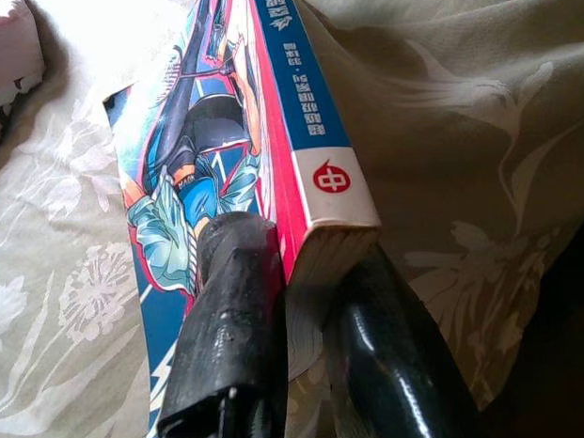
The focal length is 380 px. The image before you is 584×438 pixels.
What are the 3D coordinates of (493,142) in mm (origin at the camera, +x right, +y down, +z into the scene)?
(78, -30, 145)

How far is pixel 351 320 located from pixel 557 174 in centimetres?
13.8

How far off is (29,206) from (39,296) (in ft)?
0.287

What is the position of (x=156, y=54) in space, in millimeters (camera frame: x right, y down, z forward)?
(-94, -114, 254)

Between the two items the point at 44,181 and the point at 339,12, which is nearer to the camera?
the point at 339,12

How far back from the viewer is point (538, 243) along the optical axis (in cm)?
16.6

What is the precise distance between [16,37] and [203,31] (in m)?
0.269

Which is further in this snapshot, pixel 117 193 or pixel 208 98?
pixel 117 193

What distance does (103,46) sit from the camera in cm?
31.7

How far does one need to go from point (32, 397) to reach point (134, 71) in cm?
21.2

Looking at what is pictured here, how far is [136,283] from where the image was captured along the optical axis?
0.189m

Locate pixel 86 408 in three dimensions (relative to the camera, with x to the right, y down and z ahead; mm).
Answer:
(-97, 89, 174)

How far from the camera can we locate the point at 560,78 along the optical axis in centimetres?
14.4

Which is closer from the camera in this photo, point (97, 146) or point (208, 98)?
point (208, 98)

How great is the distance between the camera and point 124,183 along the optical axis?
0.226m

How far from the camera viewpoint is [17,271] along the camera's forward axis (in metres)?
0.246

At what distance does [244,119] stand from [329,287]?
0.344 feet

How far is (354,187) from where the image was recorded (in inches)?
2.42

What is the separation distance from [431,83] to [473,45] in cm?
2.2

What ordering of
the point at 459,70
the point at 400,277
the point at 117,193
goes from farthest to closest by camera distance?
the point at 117,193, the point at 459,70, the point at 400,277

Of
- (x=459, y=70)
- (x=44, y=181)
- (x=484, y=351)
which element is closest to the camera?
(x=459, y=70)

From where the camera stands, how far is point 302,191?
0.060m

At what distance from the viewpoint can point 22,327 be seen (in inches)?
8.61
